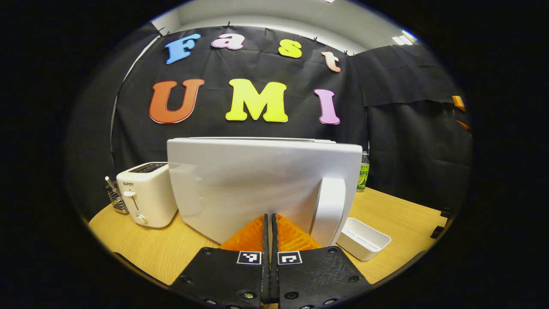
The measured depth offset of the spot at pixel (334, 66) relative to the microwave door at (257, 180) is twenty-six inches.
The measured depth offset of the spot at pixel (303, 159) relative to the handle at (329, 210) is one inch.
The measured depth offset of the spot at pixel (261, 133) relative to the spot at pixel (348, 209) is twenty-three inches.
